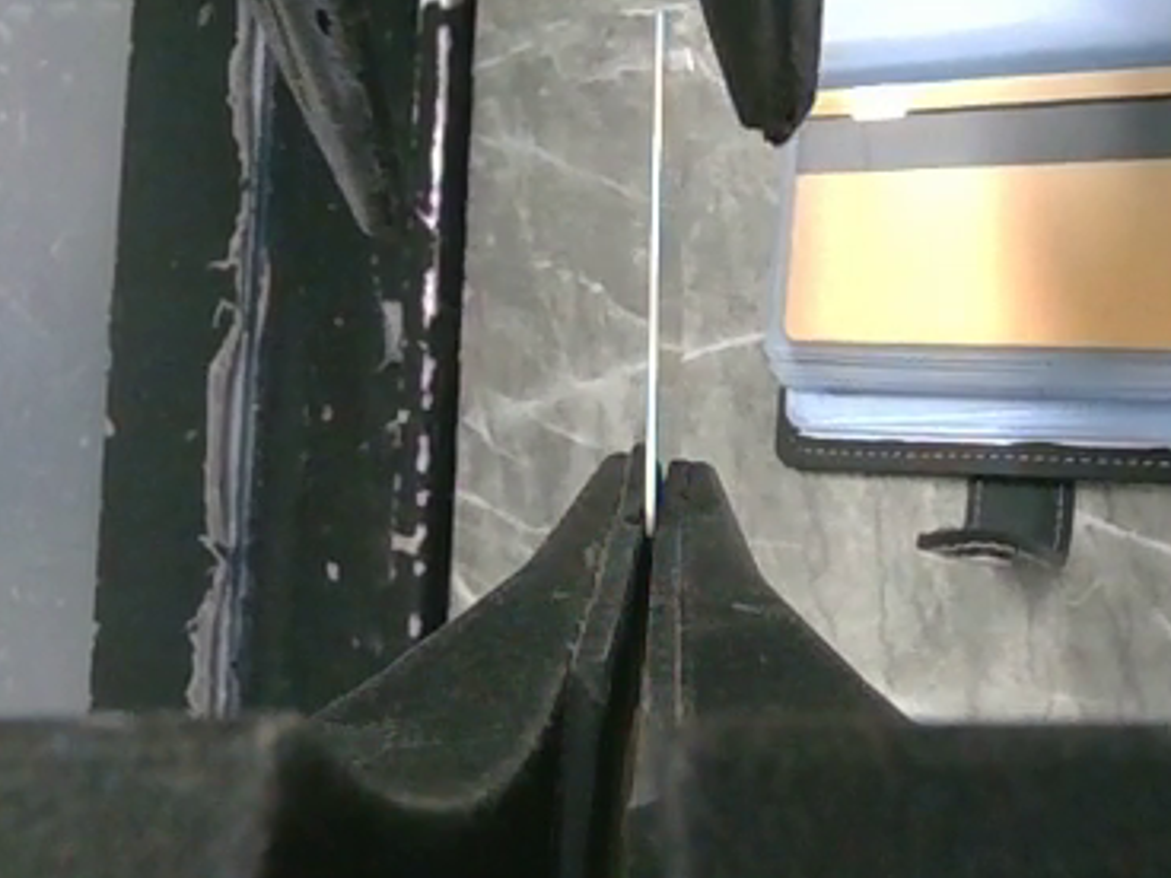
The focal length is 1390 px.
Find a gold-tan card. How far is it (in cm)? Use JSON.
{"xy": [1007, 198], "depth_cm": 27.1}
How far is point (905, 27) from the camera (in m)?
0.29
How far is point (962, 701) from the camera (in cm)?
28.0
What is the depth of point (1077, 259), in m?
0.26
